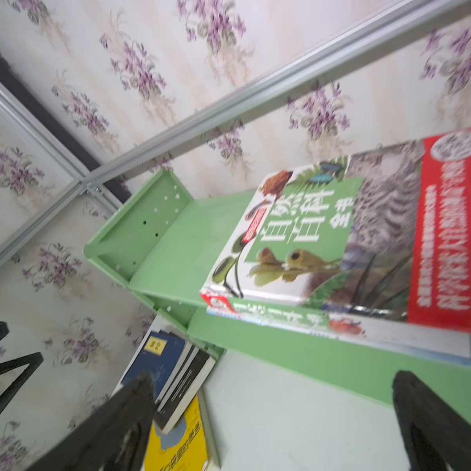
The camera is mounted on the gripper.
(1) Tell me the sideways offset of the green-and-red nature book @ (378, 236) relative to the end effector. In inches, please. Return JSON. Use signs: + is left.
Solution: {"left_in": -3.1}
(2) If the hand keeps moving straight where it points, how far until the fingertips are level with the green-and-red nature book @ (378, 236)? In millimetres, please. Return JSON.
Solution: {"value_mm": 111}
